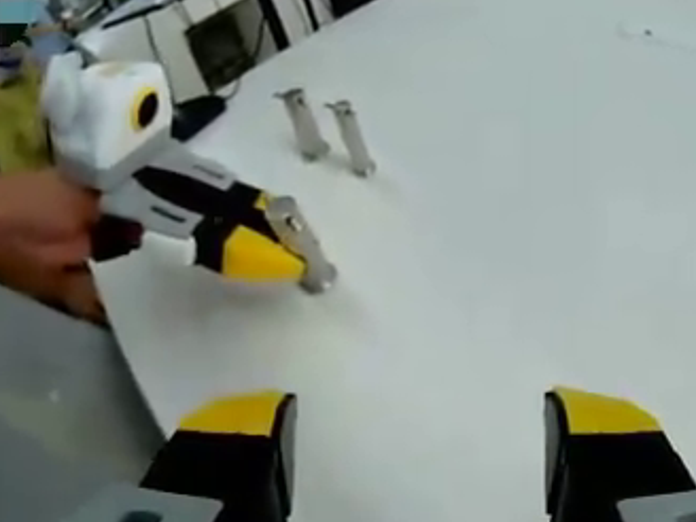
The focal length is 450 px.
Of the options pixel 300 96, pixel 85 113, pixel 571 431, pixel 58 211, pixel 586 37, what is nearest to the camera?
pixel 571 431

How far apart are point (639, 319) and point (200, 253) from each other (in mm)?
245

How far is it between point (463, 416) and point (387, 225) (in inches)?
5.80

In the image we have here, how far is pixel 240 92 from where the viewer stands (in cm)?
56.8

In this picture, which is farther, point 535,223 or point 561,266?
point 535,223

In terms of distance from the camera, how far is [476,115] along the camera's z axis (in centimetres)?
36.2

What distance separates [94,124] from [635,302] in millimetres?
312

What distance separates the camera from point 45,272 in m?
0.276

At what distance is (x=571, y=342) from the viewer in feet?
0.675

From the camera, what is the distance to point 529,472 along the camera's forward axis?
0.173 meters

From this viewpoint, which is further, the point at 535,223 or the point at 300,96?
the point at 300,96

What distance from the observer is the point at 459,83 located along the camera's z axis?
0.409 meters

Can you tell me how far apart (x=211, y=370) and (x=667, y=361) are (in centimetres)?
25.8

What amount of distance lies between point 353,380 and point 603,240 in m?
0.166

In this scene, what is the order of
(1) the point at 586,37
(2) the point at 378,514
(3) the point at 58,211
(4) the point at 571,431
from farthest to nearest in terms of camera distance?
1. (1) the point at 586,37
2. (3) the point at 58,211
3. (2) the point at 378,514
4. (4) the point at 571,431

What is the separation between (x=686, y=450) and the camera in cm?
14.6

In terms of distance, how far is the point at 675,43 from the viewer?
1.141ft

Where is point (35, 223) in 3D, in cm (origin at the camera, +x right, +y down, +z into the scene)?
(-21.1, -1.6, 24.7)

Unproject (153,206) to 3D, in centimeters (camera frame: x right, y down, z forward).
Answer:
(-11.7, -2.9, 25.2)

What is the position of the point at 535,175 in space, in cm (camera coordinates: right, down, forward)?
(13.2, -5.9, 29.2)

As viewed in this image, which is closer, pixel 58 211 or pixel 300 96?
pixel 58 211

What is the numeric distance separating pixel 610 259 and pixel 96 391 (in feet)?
1.128

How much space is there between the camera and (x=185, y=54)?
1.778m
